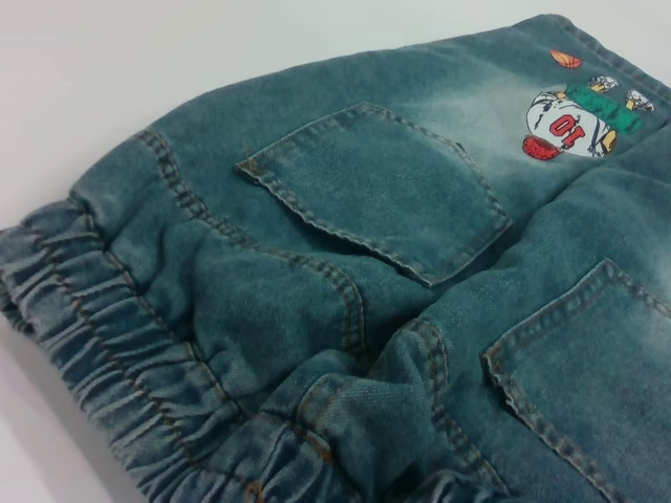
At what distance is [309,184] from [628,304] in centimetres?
16.7

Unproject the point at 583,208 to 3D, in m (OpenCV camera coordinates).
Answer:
(0.133, -0.024, 0.335)

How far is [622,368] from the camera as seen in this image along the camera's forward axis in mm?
293

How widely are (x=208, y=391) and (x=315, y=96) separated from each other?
191 millimetres

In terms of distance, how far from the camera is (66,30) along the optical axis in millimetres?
351

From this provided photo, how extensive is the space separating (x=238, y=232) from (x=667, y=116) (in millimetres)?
364

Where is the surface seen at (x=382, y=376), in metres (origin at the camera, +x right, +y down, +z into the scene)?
(0.020, 0.046, 0.242)

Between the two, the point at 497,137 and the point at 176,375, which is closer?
the point at 176,375

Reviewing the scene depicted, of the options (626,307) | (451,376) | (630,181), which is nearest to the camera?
(451,376)

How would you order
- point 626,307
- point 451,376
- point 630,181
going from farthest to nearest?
1. point 630,181
2. point 626,307
3. point 451,376

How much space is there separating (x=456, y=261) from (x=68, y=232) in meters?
0.174

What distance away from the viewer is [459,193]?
1.132ft

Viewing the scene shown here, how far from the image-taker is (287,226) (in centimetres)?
29.6

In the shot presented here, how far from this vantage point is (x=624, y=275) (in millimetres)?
324

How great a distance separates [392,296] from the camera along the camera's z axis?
0.273 metres

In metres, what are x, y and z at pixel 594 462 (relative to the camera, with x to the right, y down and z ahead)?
(0.106, 0.083, 0.258)

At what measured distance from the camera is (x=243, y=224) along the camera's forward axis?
0.940 feet

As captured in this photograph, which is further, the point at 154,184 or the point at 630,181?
the point at 630,181

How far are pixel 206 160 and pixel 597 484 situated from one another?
0.712 ft

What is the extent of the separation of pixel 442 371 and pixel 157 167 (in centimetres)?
15.0

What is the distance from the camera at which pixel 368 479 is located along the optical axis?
0.709ft

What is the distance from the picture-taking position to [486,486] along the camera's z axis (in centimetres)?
23.7
